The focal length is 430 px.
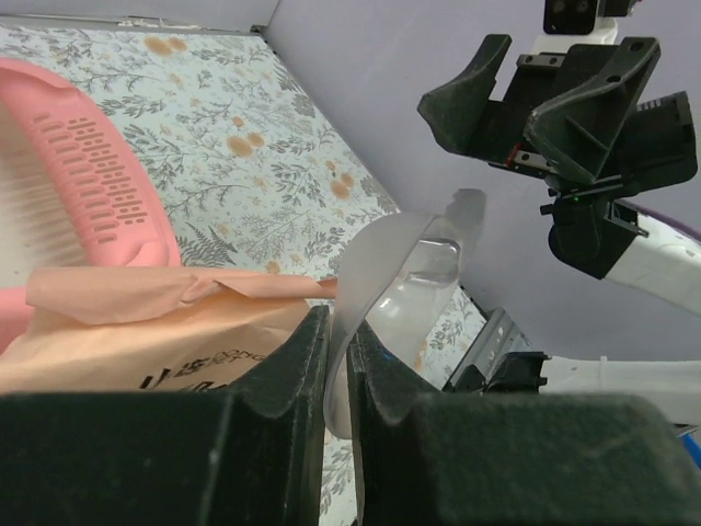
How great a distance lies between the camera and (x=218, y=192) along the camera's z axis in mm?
573

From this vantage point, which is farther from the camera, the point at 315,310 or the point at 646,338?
the point at 646,338

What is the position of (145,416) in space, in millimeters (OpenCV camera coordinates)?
(-15, 11, 33)

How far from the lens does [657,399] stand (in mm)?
436

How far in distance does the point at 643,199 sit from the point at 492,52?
42.6 cm

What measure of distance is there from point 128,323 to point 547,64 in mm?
347

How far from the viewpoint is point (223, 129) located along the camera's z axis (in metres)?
0.642

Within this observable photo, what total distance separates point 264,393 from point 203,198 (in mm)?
514

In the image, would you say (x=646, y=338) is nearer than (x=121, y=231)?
No

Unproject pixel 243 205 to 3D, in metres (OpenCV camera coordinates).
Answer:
(-0.134, -0.084, 0.589)

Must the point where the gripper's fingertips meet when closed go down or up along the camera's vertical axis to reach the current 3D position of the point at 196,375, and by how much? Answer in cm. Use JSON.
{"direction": "down", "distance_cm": 3.3}

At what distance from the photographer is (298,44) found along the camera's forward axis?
858 millimetres

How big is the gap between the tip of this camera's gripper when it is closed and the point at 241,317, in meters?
0.054

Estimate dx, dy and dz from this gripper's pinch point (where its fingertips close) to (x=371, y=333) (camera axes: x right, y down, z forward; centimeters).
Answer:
(0.9, 0.0, -3.4)

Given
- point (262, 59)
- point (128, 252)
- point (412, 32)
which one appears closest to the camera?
point (128, 252)

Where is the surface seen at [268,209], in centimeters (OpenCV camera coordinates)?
(-10.4, -8.1, 61.1)

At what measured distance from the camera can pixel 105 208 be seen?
14.52 inches

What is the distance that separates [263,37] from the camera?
2.915 ft

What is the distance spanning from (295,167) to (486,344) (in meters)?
0.449

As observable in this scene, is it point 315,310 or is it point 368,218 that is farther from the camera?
point 368,218

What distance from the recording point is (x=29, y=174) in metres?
0.429

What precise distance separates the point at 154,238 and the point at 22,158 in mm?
191

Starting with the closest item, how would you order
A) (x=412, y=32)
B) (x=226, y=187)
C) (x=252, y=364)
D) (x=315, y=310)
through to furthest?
(x=315, y=310)
(x=252, y=364)
(x=226, y=187)
(x=412, y=32)

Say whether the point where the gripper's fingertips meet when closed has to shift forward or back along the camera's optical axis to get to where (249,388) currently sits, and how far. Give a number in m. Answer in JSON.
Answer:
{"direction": "back", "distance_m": 0.069}

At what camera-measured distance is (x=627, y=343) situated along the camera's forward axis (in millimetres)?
726

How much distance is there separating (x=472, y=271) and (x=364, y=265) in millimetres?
731

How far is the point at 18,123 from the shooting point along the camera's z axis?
1.235 ft
